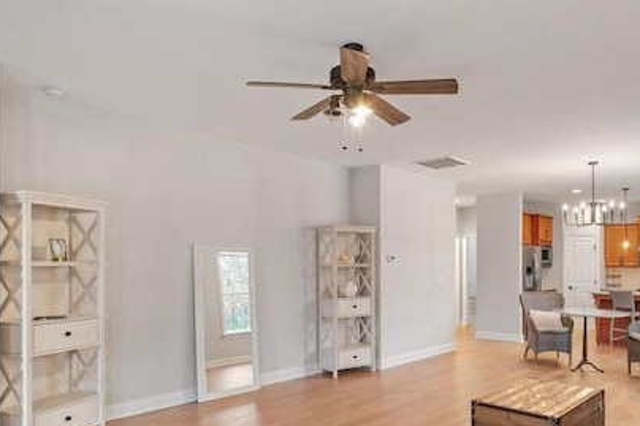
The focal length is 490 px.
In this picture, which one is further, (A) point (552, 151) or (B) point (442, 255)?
(B) point (442, 255)

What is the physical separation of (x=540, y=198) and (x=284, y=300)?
6294 millimetres

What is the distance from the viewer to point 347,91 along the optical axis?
2940 millimetres

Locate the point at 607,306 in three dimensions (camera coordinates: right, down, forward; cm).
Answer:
(493, 160, 804)

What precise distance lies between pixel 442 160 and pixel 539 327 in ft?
8.70

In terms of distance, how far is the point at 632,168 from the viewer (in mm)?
6364

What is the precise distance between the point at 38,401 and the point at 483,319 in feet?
23.3

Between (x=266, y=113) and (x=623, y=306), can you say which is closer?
(x=266, y=113)

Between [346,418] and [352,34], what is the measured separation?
3125 mm

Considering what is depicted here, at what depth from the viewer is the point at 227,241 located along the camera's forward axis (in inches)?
209

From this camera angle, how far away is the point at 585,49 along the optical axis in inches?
120

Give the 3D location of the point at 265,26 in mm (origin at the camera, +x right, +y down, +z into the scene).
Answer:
(-291, -1017, 2864)

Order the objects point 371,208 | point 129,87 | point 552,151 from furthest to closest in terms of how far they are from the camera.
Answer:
point 371,208, point 552,151, point 129,87

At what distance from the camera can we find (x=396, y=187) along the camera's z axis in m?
6.78

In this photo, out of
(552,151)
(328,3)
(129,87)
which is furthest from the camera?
(552,151)

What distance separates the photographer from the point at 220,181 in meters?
5.32

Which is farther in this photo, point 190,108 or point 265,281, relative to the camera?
point 265,281

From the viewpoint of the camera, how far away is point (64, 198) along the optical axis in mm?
3741

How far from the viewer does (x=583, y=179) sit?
732 cm

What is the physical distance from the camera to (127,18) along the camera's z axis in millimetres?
2843

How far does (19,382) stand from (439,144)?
172 inches

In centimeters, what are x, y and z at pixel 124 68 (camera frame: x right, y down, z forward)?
(-131, -96, 355)

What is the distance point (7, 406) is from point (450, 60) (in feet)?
12.7
